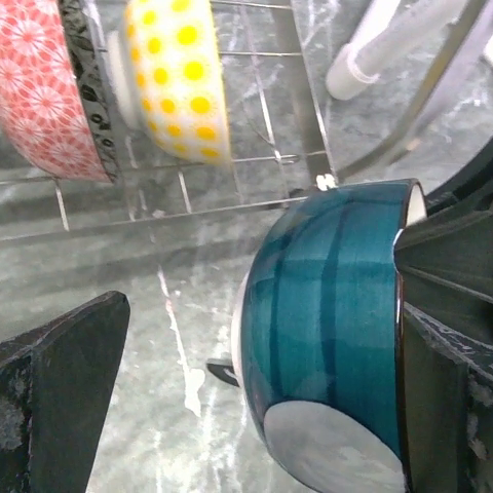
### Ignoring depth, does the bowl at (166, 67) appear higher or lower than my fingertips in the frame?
Higher

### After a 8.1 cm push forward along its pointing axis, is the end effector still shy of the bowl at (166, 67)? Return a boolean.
True

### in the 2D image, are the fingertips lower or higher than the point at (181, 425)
Higher

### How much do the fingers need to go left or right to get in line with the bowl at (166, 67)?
Left: 0.046 m

